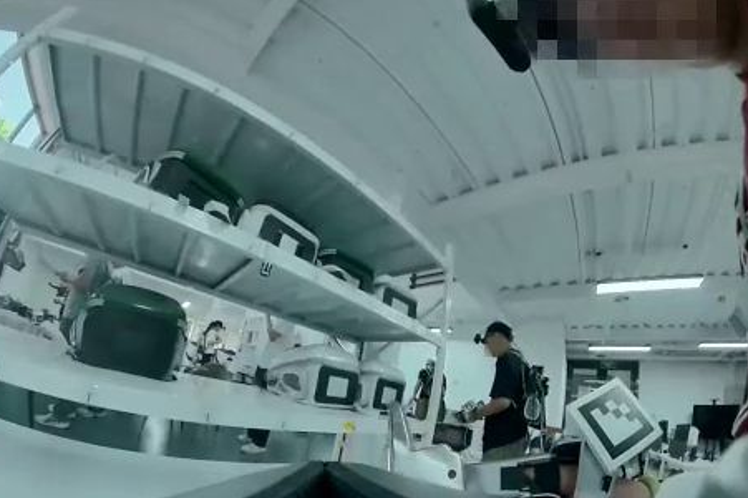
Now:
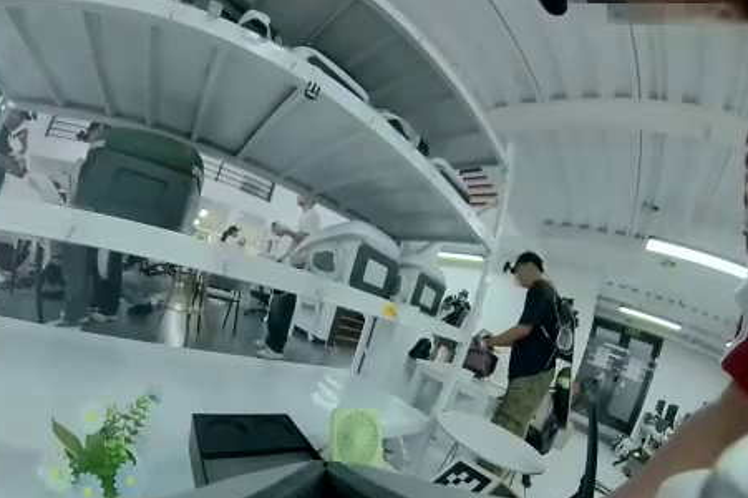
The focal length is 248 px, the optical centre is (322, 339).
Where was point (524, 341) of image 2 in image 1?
[495, 417]
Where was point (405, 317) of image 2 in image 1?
[365, 427]
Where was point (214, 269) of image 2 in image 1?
[200, 421]
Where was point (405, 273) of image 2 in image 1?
[365, 379]
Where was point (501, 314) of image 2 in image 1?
[474, 384]
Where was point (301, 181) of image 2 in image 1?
[270, 305]
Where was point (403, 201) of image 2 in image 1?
[357, 319]
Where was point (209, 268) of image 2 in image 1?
[196, 420]
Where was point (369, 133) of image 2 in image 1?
[316, 286]
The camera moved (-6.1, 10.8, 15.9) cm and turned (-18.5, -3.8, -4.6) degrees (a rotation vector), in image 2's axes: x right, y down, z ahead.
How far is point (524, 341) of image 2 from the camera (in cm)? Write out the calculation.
Same point in image 1: (495, 417)
Lens distortion: too large to triangulate
Estimated depth ~ 140.6 cm
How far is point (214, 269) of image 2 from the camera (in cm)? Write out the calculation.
Same point in image 1: (200, 421)
Lens distortion: too large to triangulate
Estimated depth ~ 39.9 cm
